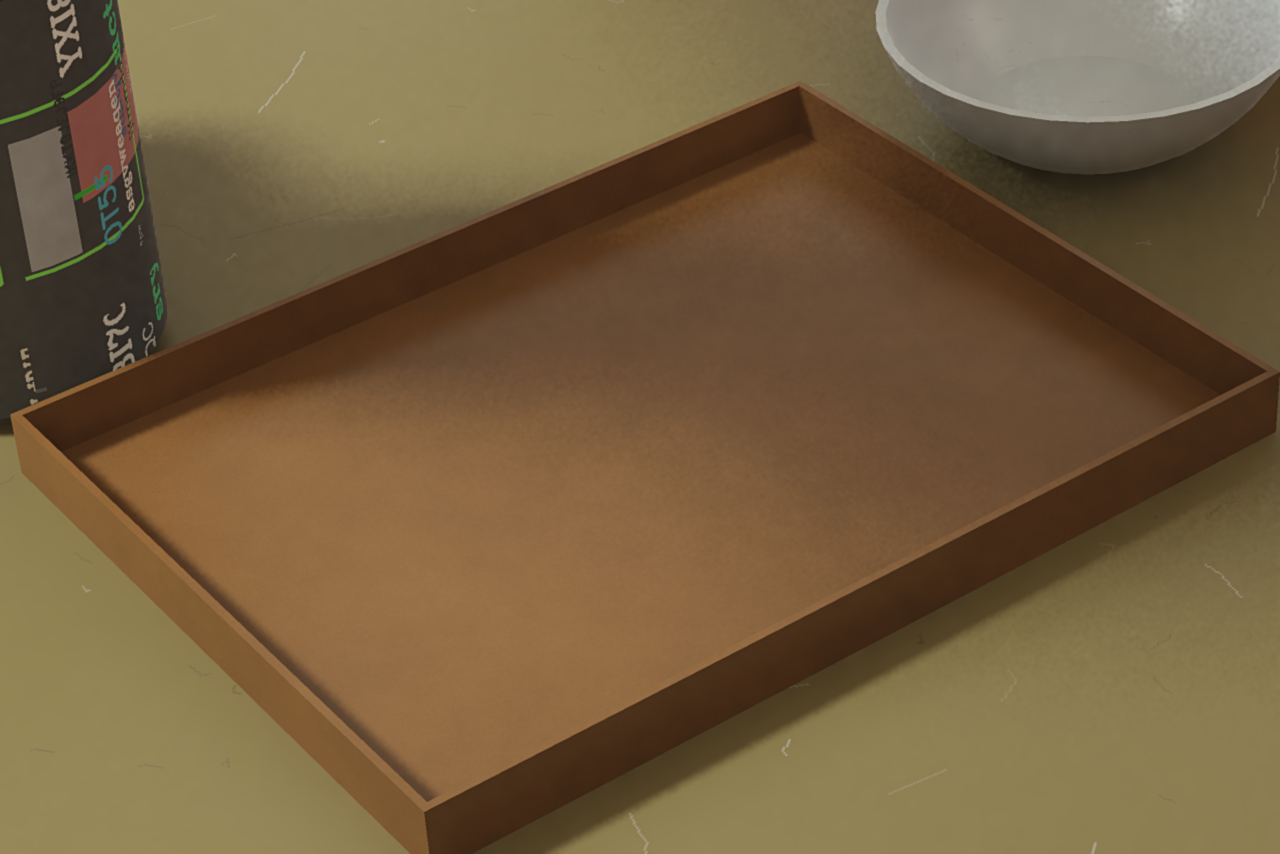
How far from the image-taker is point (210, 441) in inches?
35.55

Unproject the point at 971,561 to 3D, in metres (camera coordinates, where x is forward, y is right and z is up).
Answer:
(0.833, 0.082, -0.033)

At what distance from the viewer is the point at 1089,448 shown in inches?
34.61

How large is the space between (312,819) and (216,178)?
0.29 meters

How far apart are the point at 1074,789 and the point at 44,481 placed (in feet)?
0.94

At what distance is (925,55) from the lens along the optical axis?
1019 millimetres

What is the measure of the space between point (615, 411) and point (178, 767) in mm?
169

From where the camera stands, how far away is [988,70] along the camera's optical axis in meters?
1.03

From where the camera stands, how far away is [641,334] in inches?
36.74

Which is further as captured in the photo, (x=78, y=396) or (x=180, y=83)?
(x=180, y=83)

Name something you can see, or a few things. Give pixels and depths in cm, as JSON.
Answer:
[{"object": "tray", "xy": [631, 456], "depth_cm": 88.7}]

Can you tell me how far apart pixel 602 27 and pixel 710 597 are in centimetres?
30.0

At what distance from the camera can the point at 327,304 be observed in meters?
0.94

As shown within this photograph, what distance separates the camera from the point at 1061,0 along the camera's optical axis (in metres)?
1.05

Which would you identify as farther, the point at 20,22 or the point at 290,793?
the point at 20,22

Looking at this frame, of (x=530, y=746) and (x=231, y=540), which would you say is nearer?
(x=530, y=746)

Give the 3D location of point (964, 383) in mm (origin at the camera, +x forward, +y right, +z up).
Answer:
(906, 87, 12)

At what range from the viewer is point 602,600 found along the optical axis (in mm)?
839
